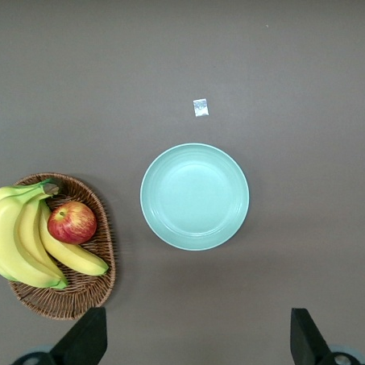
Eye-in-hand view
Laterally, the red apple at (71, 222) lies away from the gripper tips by 24.0cm left.
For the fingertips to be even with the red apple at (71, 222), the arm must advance 36.4cm.
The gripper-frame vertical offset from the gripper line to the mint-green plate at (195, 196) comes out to 2.6cm up.
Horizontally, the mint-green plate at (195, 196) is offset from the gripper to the left.
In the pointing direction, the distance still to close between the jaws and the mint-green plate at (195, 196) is 43.0cm.
